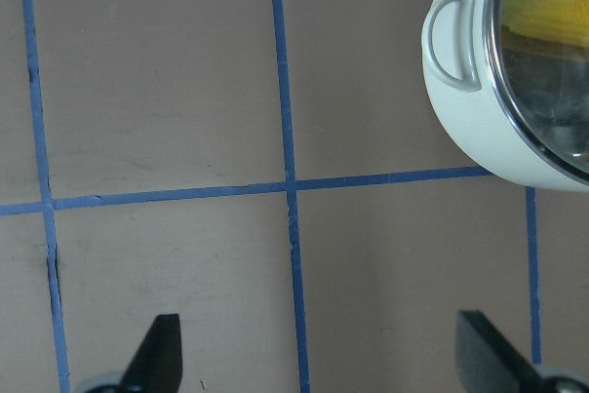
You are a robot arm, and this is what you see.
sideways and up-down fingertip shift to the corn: 19.9 centimetres right; 15.3 centimetres up
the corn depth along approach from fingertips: 21.4 centimetres
